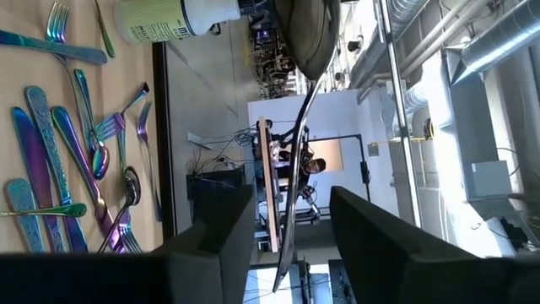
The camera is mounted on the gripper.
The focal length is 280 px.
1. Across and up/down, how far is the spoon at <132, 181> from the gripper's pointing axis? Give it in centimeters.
20.8 to the left, then 12.5 down
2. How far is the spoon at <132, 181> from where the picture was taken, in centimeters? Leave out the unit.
39.4
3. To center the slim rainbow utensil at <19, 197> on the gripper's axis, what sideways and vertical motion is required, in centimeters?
23.0 to the left, then 6.7 down
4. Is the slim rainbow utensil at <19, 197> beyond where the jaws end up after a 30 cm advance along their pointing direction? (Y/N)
N
